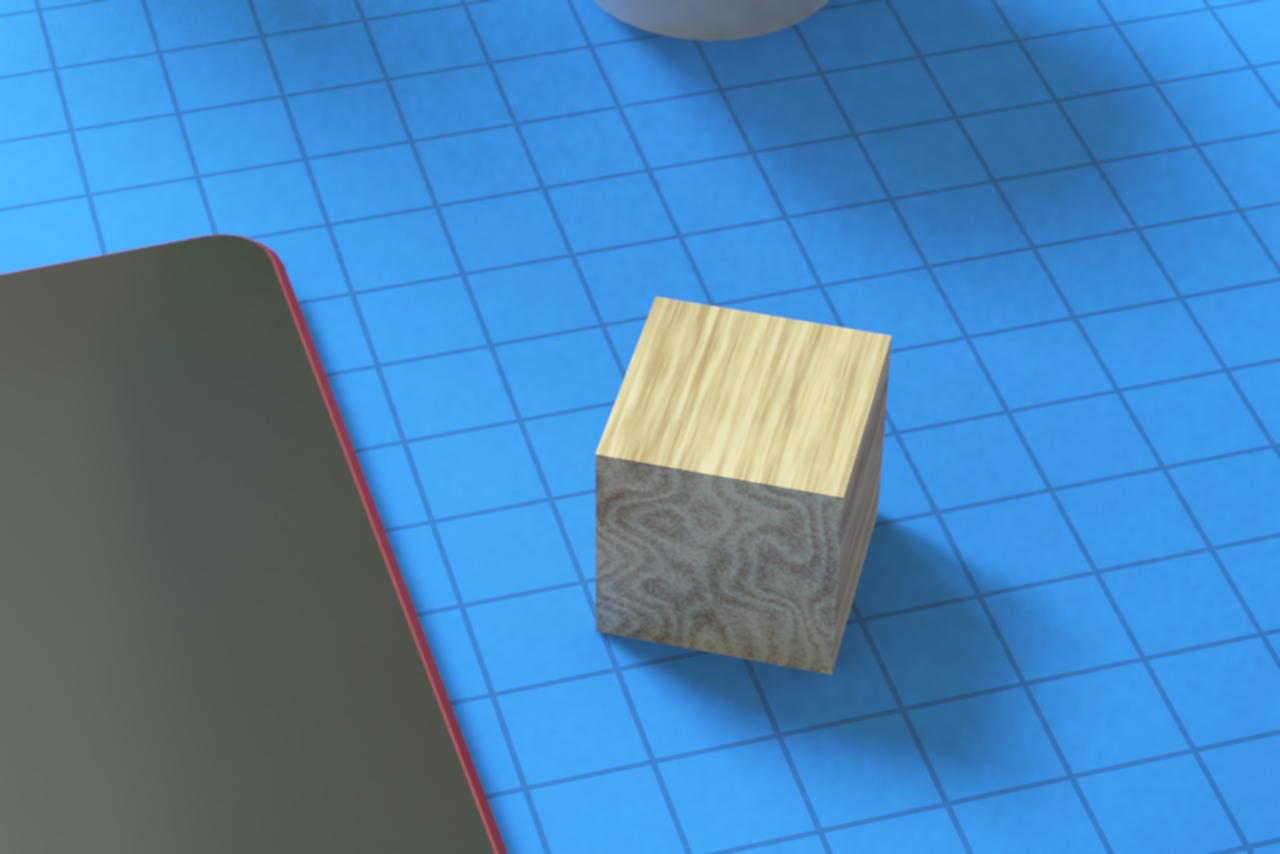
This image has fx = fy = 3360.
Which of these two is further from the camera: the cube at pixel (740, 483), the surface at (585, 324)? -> The surface at (585, 324).
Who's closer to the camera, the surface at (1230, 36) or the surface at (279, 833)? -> The surface at (279, 833).
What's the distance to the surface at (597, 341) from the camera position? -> 21.0 inches.
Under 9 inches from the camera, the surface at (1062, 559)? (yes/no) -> No.
